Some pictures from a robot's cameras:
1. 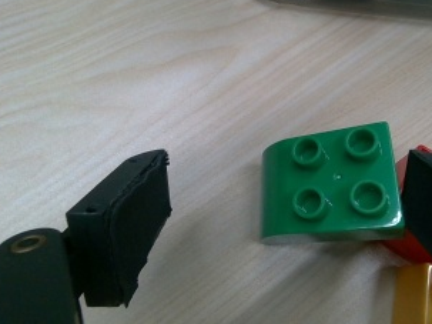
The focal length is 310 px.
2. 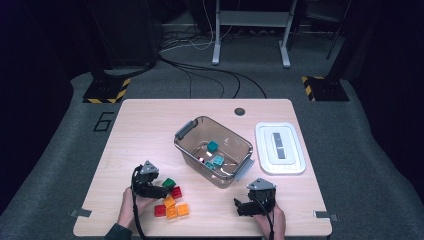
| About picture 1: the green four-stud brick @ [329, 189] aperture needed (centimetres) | 4.4 |
